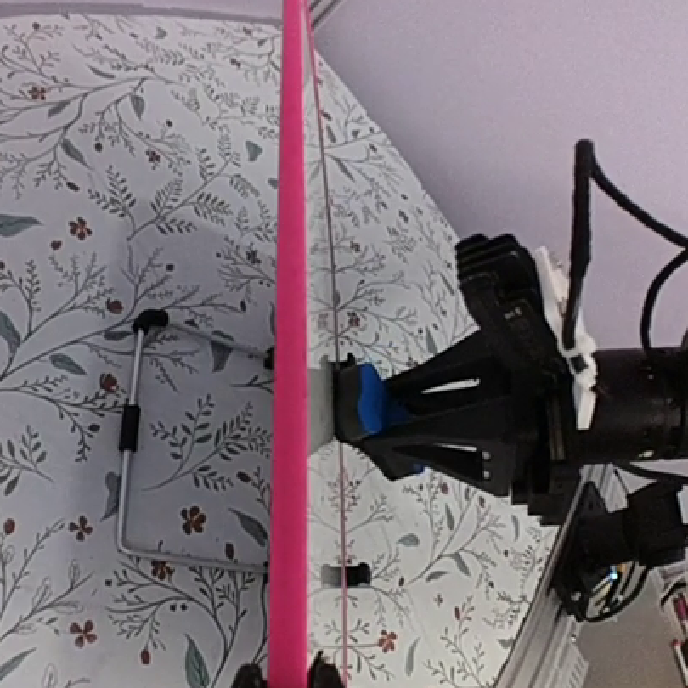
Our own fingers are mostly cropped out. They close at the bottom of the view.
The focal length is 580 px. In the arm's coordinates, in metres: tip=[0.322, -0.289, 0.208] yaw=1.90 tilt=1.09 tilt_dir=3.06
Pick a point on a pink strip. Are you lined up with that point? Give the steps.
Pink strip: pixel (287, 639)
Spot straight below the gripper: (26, 668)
Gap right in the picture ≈ -0.007 m, after correcting for the viewing angle (in raw pixels, the point is right of the landing spot)
Gap up in the picture ≈ 0.008 m
Picture right, in the arm's axes = (cos(yaw), sin(yaw)) = (cos(1.90), sin(1.90)) = (-0.323, 0.946)
Picture up, in the arm's axes = (-sin(yaw), cos(yaw)) = (-0.946, -0.323)
Move = gap right × picture right + gap up × picture up = -0.007 × (-0.323, 0.946) + 0.008 × (-0.946, -0.323) = (-0.005, -0.009) m
New position = tip + move = (0.322, -0.289) + (-0.005, -0.009) = (0.317, -0.298) m
Distance to move = √((-0.005)² + (-0.009)²) = 0.010 m
Lined up (within 0.02 m)? 0.010 < 0.02, so yes
